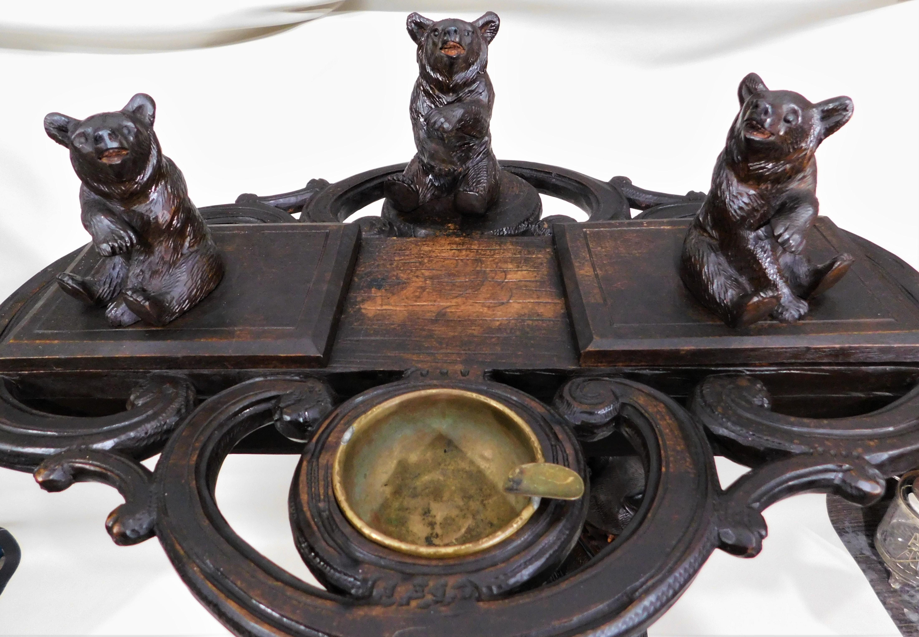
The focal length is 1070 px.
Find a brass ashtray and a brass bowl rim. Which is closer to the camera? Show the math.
Brass ashtray: at (443, 474), depth: about 60.1 cm
Brass bowl rim: at (405, 545), depth: about 53.3 cm
Depths: 53.3 < 60.1
Closer: brass bowl rim
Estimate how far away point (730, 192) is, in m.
0.627
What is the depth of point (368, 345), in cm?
65.0
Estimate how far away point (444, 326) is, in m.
0.661
